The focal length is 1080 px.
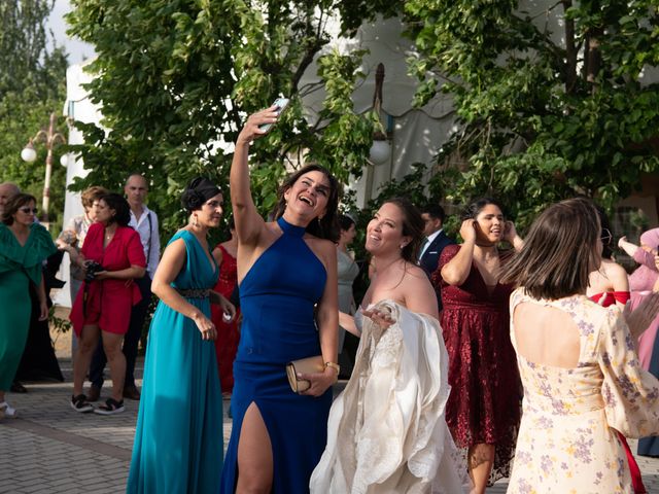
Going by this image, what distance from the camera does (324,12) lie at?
44.6ft

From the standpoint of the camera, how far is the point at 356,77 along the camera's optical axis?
12.7 metres

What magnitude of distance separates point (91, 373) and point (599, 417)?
7691mm

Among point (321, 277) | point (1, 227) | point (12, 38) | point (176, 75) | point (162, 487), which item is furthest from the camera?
point (12, 38)

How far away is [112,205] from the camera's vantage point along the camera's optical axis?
9.62m

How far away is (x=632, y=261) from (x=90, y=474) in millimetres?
8600

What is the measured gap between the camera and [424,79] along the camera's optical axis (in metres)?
12.0

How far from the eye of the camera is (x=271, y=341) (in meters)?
4.70

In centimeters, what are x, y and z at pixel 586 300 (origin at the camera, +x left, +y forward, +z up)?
(-87, 368, -18)

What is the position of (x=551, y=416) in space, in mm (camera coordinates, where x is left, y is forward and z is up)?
(-772, 3762, -589)

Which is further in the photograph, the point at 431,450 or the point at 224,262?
the point at 224,262

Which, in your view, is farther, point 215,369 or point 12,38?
point 12,38

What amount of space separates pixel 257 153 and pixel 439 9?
2886 mm

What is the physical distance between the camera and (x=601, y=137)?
35.6ft

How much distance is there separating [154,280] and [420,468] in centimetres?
225

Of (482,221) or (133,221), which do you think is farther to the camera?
(133,221)

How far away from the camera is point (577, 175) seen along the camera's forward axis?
449 inches

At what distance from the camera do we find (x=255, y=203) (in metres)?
12.4

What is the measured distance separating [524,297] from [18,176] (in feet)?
141

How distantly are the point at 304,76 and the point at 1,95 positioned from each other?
52.4 metres

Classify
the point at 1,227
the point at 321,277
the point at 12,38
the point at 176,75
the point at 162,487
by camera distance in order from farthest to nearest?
the point at 12,38 > the point at 176,75 > the point at 1,227 > the point at 162,487 > the point at 321,277

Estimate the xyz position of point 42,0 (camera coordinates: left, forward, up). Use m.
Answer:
(16.67, 62.84, 14.33)

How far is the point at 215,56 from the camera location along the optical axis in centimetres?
1238
